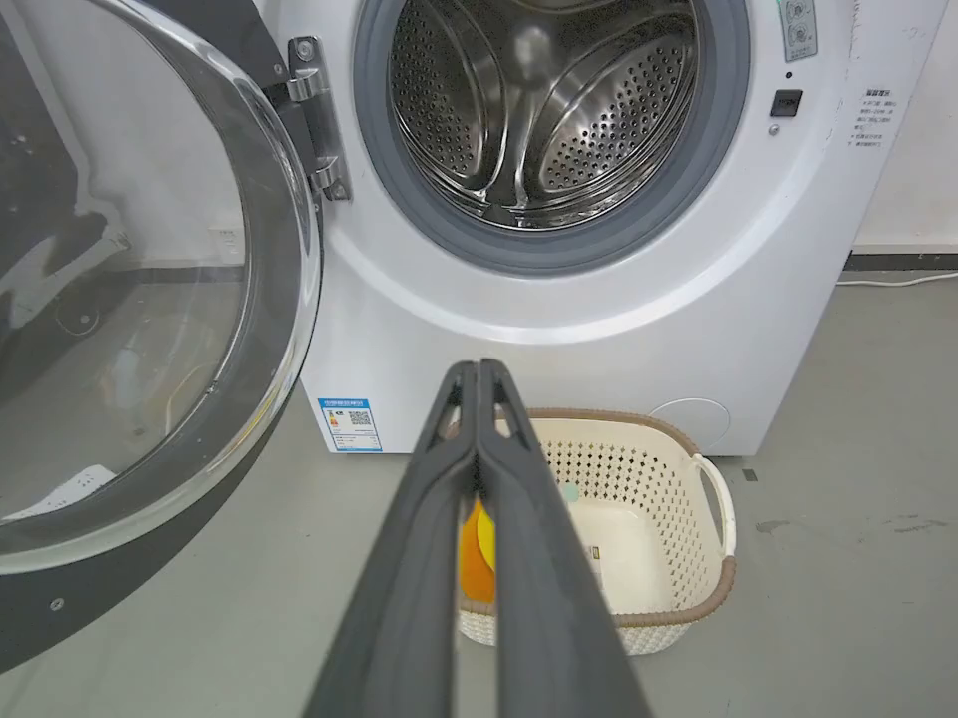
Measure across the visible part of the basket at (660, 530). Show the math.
Physical size ≈ 23.8 cm
Edge pixels: (611, 412), (698, 620)
Size in the image = √((698 - 611)² + (620 - 412)²) = 225 px
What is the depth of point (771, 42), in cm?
38.0
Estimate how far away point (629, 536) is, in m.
0.61
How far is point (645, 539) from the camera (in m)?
0.61
